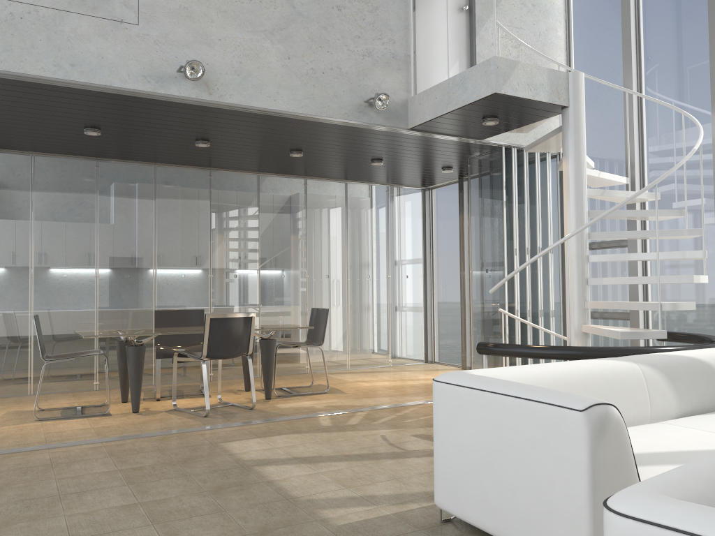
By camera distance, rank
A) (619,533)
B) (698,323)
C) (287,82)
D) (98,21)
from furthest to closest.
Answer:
(698,323), (287,82), (98,21), (619,533)

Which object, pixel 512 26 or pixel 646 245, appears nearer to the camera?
pixel 646 245

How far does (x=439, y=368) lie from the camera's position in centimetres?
887

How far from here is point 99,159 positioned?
285 inches

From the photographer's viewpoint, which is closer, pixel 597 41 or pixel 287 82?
pixel 287 82

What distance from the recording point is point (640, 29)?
6.42m

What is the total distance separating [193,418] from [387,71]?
3.71 m

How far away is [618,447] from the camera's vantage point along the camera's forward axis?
7.24ft

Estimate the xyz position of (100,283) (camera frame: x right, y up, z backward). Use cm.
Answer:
(-298, -17, -719)

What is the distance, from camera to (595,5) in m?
6.92

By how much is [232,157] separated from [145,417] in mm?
3174

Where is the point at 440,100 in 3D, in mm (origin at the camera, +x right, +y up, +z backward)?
(753, 1522, -5637)

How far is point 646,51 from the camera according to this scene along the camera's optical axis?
20.9 feet

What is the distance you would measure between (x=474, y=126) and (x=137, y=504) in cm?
444

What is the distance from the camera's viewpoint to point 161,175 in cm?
762

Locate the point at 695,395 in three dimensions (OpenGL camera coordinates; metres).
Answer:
(1.94, -0.73, -3.56)

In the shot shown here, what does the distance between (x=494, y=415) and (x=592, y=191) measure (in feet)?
11.8

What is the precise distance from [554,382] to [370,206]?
6202 mm

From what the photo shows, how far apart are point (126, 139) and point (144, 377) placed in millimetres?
2837

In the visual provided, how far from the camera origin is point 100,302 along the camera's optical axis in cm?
719

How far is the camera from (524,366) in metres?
3.13

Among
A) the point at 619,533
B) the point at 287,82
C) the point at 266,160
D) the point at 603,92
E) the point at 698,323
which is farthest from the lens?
the point at 266,160
